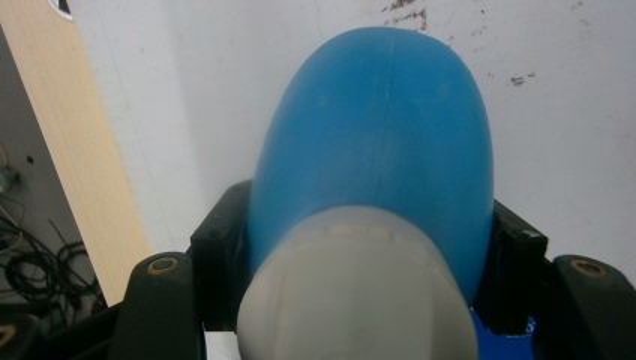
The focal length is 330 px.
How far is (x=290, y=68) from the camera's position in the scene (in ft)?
0.854

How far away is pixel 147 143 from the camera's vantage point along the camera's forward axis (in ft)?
0.957

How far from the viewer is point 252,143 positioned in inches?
11.01

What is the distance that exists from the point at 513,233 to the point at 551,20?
231mm

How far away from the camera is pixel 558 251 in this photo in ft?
0.881

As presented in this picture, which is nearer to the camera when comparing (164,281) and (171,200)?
(164,281)

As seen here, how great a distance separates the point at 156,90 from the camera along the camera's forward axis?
0.278m

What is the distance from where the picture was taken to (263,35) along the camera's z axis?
25.6cm

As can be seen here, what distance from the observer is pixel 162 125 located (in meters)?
0.285

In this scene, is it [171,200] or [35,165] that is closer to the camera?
[171,200]

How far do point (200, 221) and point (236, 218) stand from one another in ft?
0.793

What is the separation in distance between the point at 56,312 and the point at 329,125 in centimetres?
157.7

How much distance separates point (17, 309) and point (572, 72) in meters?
1.712

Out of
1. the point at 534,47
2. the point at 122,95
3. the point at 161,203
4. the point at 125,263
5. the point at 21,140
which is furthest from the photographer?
the point at 21,140

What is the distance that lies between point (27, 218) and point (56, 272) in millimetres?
214

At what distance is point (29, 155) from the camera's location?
41.91 inches

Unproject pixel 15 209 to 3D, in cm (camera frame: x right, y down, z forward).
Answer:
(-105.1, 10.0, 112.2)

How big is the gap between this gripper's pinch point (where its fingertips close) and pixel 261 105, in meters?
0.181

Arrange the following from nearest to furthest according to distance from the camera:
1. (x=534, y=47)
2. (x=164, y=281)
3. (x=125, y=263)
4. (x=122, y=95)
(x=164, y=281), (x=534, y=47), (x=122, y=95), (x=125, y=263)

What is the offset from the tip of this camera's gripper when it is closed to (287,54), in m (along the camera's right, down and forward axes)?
(-0.034, -0.107, 0.144)

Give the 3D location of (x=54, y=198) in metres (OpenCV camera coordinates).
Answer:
(-0.893, 0.062, 1.093)

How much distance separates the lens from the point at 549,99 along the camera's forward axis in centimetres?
24.2

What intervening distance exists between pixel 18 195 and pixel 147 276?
56.65 inches

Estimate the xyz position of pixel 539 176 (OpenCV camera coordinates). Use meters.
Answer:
(0.175, -0.003, 0.256)

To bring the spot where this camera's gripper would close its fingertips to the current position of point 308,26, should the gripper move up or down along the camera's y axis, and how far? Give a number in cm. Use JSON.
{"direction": "up", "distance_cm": 12.7}

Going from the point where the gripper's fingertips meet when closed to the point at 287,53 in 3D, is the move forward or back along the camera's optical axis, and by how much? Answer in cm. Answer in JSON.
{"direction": "forward", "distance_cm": 14.4}

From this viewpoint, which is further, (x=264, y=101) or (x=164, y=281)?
(x=264, y=101)
